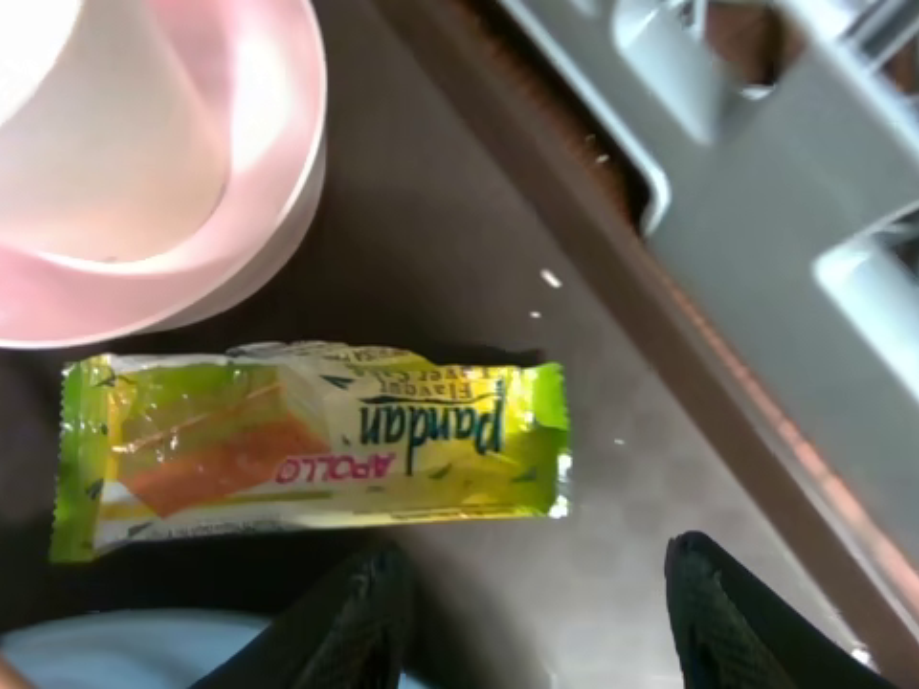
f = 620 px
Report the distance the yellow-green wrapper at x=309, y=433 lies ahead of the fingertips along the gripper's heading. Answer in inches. 2.8 in forward.
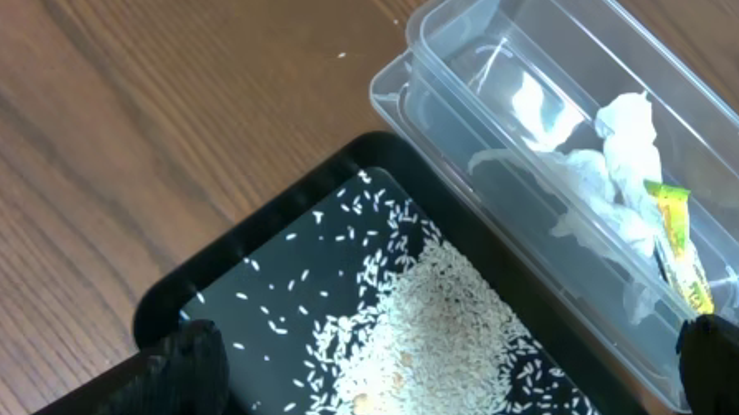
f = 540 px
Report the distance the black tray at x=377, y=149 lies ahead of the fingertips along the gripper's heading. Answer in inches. 10.7 in forward.
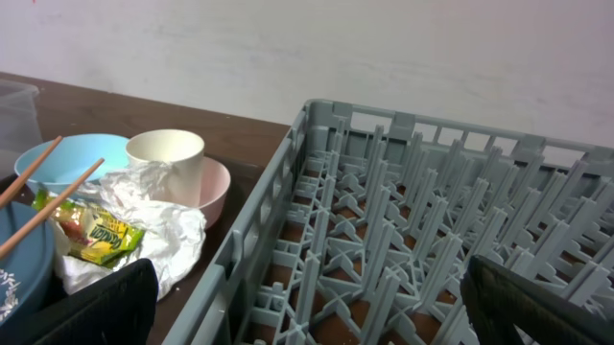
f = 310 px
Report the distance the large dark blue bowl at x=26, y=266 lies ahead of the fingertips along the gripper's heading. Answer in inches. 4.4 in forward.
